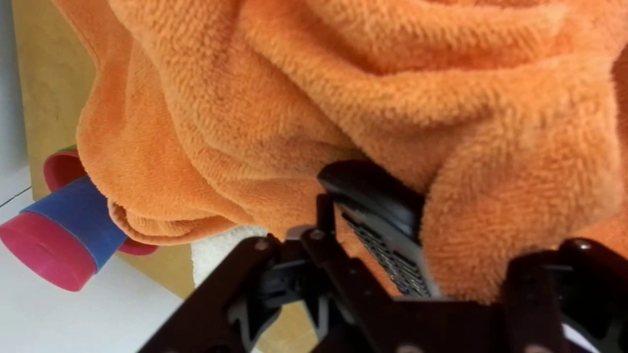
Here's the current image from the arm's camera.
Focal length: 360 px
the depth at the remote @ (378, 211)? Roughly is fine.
12 cm
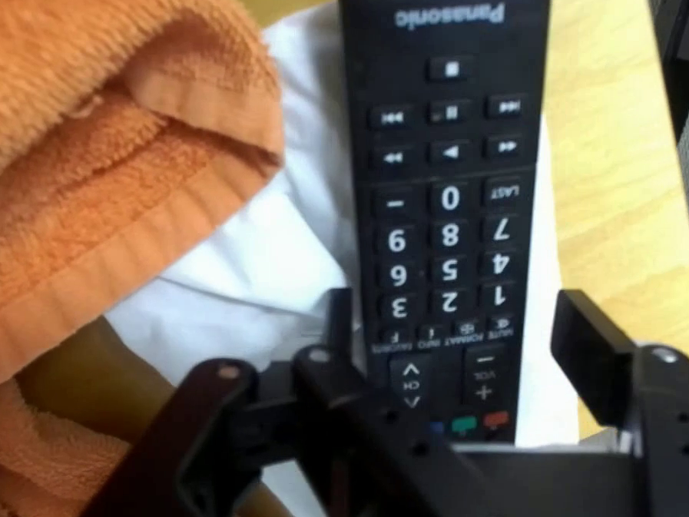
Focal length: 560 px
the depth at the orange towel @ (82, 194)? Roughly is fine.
14 cm
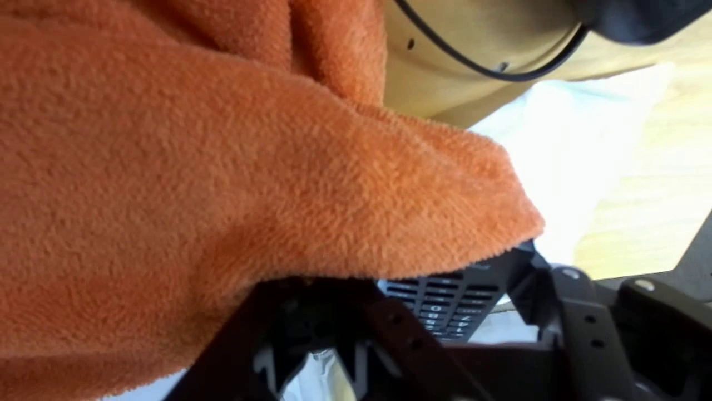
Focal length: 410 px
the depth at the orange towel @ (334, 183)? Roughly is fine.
11 cm
